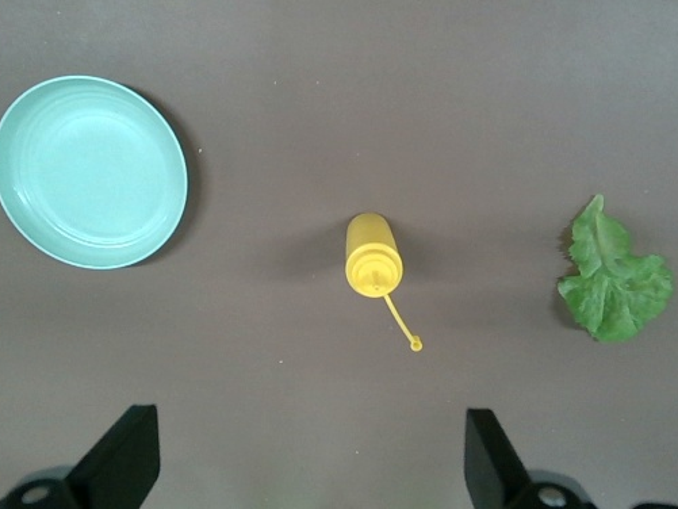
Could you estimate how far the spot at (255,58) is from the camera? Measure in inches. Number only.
20.5
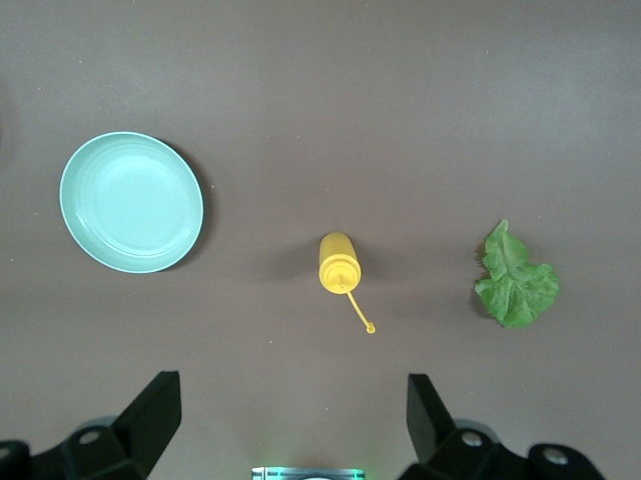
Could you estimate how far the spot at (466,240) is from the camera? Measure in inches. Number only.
22.7
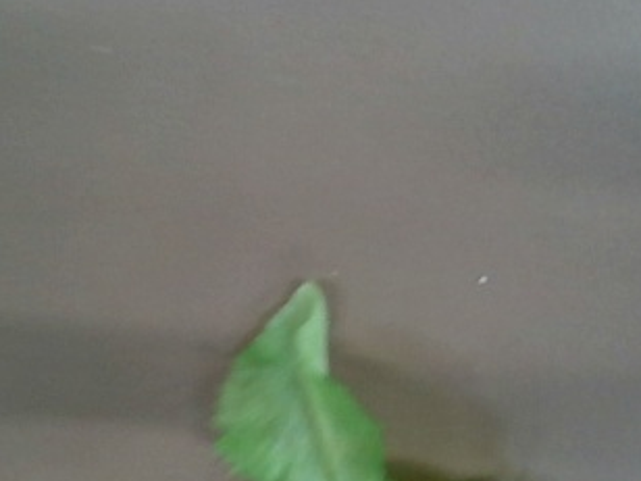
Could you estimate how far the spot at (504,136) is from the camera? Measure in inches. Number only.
9.4
